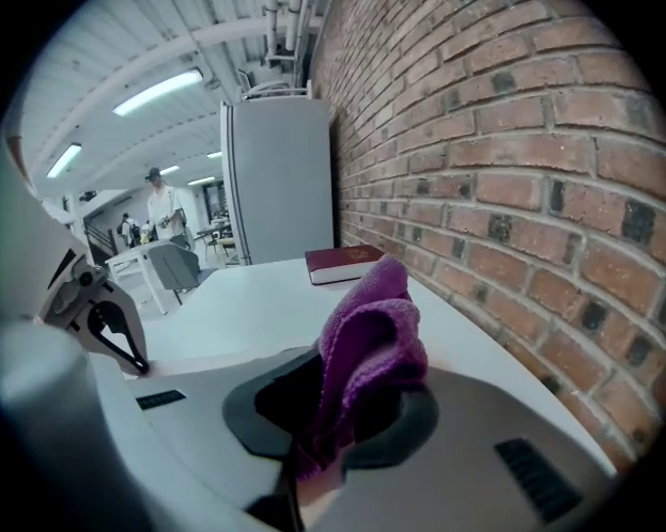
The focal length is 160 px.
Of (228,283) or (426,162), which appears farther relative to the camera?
(228,283)

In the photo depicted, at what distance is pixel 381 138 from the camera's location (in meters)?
0.44

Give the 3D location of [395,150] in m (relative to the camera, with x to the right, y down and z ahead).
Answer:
(0.181, -0.337, 0.392)

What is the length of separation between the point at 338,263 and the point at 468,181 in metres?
0.34

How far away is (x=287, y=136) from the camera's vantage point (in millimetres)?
687

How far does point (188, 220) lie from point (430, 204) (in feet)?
18.31

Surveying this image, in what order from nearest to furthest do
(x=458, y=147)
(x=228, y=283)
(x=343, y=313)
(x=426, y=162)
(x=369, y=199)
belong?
1. (x=343, y=313)
2. (x=458, y=147)
3. (x=426, y=162)
4. (x=228, y=283)
5. (x=369, y=199)

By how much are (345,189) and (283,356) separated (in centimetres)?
88.6

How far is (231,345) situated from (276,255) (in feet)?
2.41

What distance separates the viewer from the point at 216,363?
0.616 ft

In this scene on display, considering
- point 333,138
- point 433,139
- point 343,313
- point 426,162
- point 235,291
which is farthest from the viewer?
point 333,138

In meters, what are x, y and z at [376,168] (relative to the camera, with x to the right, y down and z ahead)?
(0.154, -0.344, 0.505)

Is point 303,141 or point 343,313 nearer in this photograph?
point 343,313

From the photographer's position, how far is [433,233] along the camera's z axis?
12.98 inches

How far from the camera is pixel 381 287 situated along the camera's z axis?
0.10m

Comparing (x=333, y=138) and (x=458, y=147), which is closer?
(x=458, y=147)

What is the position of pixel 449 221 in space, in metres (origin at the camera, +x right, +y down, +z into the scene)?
(0.238, -0.091, 0.281)

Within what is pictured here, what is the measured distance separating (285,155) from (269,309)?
79.2 cm

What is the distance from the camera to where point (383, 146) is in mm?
442

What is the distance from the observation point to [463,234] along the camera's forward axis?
0.835ft

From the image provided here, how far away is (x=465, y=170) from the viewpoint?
8.58 inches

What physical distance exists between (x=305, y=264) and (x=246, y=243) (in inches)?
19.92

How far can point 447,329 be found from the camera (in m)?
0.23
